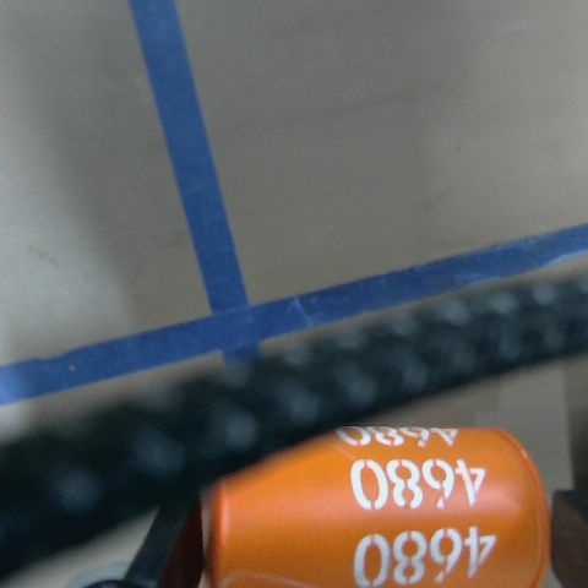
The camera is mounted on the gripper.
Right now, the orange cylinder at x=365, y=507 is 39 mm from the gripper tips.
